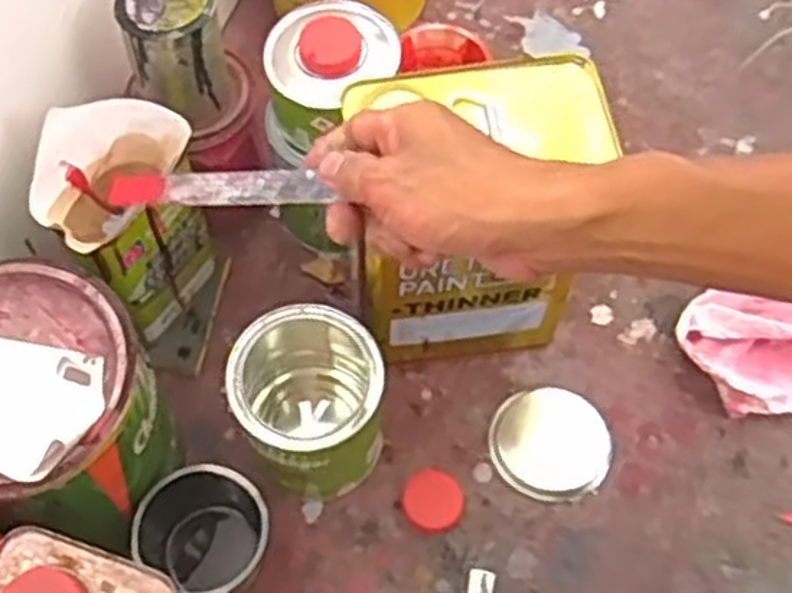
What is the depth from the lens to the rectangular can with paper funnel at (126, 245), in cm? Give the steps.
Opposite edges: (103, 99), (182, 374)
Actual span across the line of sight ≈ 22.4 cm
Span in pixels = √((182 - 103)² + (374 - 99)²) = 286 px
Focal length ≈ 980 px
Depth = focal length × actual span / span in pixels = 980 × 22.4 / 286 = 76.8 cm
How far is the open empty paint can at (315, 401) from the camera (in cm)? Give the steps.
Opposite edges: (306, 303), (306, 499)
Actual span across the line of sight ≈ 14.8 cm
Span in pixels = 499 - 303 = 196 px
Depth = focal length × actual span / span in pixels = 980 × 14.8 / 196 = 74.0 cm
